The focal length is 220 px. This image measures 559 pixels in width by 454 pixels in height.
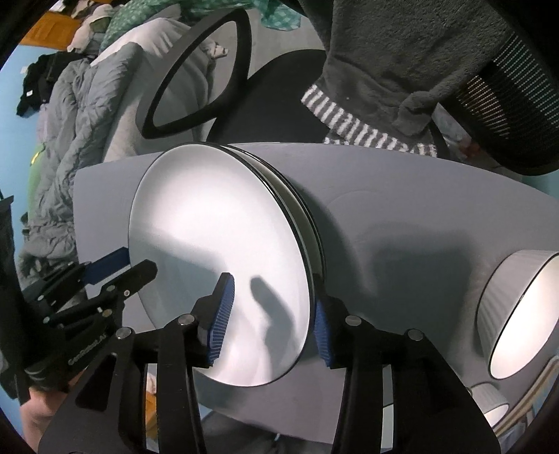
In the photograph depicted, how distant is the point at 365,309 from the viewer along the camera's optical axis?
0.470 ft

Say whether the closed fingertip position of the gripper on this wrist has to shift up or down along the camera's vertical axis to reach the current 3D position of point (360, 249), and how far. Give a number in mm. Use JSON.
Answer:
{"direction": "up", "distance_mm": 21}

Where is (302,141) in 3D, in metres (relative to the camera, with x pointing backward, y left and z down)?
(-0.336, -0.052, -0.142)

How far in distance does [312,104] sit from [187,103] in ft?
2.30

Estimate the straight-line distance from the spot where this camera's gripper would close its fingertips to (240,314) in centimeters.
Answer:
4.4

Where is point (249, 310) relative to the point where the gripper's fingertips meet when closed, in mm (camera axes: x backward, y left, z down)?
(-19, 16, 24)

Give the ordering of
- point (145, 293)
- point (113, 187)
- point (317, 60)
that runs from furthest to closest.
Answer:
point (317, 60), point (113, 187), point (145, 293)

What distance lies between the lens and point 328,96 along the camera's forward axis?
297mm

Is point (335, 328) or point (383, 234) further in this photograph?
point (383, 234)

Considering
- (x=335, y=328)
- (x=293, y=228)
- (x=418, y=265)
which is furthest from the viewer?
(x=418, y=265)

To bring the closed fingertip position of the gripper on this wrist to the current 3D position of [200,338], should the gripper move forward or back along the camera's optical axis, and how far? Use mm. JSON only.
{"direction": "back", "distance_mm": 60}

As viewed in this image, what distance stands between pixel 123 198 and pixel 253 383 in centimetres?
24.4

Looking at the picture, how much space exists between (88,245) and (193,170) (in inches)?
12.11

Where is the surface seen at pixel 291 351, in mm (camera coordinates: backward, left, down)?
(-114, -12, 74)

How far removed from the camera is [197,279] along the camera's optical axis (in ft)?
0.54

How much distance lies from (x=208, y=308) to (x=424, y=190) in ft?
0.48

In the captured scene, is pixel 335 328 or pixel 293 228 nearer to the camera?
pixel 335 328

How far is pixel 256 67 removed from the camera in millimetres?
763

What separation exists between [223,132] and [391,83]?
0.31 meters

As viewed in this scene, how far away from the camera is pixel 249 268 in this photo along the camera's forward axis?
14.5cm

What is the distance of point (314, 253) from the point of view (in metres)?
0.11

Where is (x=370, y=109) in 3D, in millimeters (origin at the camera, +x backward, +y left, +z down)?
(-276, -155, -184)

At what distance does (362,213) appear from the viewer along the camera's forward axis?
0.13 m

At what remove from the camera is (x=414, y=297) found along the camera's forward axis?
12.9 cm

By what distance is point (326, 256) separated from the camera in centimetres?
14.7

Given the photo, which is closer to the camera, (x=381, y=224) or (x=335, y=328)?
(x=335, y=328)

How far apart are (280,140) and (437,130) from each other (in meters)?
0.28
